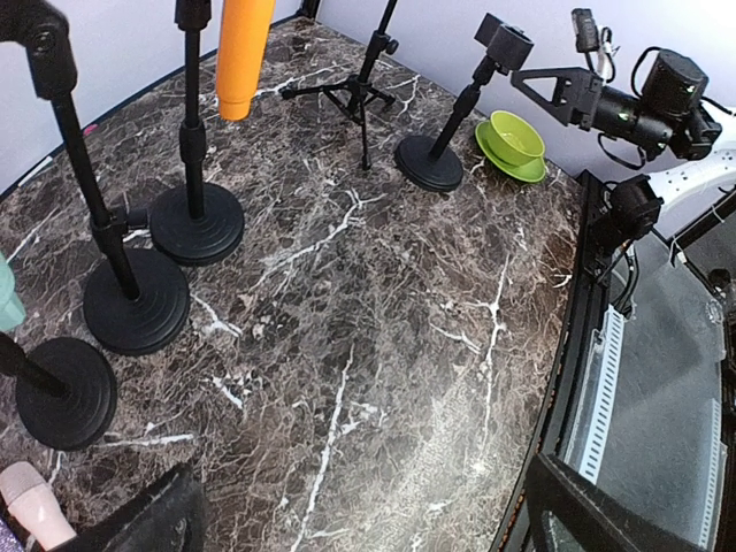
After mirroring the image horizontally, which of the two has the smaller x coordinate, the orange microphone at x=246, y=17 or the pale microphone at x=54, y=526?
the orange microphone
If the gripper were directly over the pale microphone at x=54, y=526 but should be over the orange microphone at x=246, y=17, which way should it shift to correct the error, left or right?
right
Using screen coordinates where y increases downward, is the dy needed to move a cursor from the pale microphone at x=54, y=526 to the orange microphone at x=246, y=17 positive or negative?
negative
